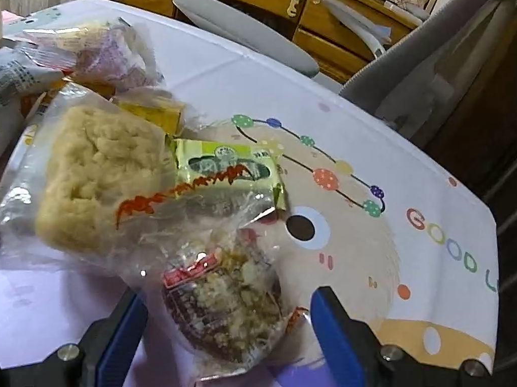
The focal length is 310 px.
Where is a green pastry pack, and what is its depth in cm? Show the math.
Position in the image: (198, 160)
Endpoints: (175, 152), (282, 182)
Span in pixels = √((282 - 175)² + (182 - 152)²) = 111 px
Physical span ≈ 6.1 cm
Depth = focal length × physical span / span in pixels = 310 × 6.1 / 111 = 17.0 cm
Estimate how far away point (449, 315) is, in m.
0.156
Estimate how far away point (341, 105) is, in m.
0.285
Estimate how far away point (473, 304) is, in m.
0.165
